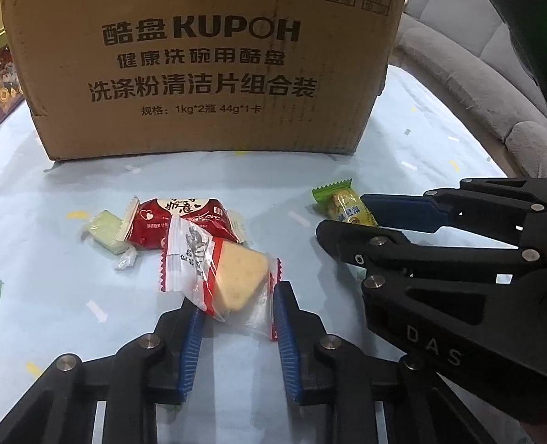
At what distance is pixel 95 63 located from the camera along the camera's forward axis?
4.46 inches

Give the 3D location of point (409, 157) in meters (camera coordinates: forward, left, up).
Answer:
(0.219, -0.119, 0.055)

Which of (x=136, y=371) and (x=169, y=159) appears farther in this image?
(x=169, y=159)

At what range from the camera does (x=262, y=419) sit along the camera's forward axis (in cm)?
9.5

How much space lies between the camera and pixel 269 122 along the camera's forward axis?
17.1 centimetres

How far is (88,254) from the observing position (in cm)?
12.6

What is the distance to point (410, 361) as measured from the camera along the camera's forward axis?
7.0cm

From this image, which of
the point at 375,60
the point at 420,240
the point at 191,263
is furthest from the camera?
the point at 420,240

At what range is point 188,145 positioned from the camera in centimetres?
17.5

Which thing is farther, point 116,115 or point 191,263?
point 116,115

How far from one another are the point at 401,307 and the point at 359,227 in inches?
2.35

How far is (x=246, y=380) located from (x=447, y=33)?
204.2cm

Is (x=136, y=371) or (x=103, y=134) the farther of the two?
(x=103, y=134)

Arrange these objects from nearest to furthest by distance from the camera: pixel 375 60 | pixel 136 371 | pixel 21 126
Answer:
pixel 136 371 < pixel 375 60 < pixel 21 126

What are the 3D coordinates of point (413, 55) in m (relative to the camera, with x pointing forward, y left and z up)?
(0.943, -0.622, 0.700)

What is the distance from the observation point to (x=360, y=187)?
0.185 meters

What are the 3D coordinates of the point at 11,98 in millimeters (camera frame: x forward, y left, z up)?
(198, 304, 148)

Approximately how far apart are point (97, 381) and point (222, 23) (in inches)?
6.27

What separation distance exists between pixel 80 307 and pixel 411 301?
5.46 inches

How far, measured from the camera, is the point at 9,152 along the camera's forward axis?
16.3 cm

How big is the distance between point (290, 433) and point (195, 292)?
0.073 meters

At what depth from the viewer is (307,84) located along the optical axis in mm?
152

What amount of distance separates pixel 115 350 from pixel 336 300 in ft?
0.351
